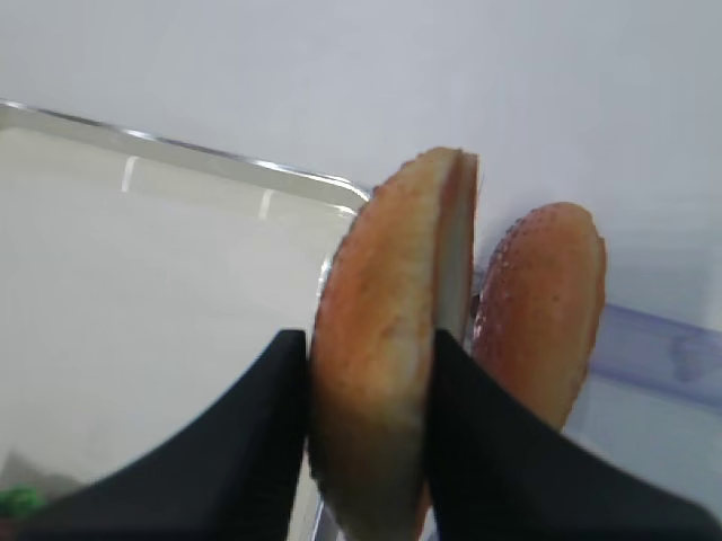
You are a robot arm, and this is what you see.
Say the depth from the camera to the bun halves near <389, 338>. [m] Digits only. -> 0.094
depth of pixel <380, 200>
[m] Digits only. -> 0.112
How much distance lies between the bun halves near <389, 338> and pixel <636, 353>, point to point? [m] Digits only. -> 0.201
